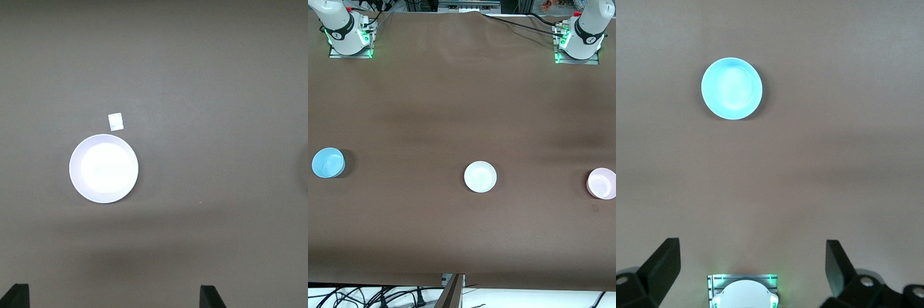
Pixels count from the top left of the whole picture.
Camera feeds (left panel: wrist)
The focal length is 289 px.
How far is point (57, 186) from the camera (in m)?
0.548
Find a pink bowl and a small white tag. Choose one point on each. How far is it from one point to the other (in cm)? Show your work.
Pink bowl: at (104, 170), depth: about 54.3 cm
Small white tag: at (114, 121), depth: about 53.6 cm
Difference in the image plane: about 9.2 cm
Depth difference = 54.3 - 53.6 = 0.7 cm
Distance = sqrt(difference in the image plane^2 + depth difference^2) = sqrt(9.2^2 + 0.7^2) = 9.2 cm
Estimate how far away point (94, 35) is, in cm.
52.3
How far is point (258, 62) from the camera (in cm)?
52.4
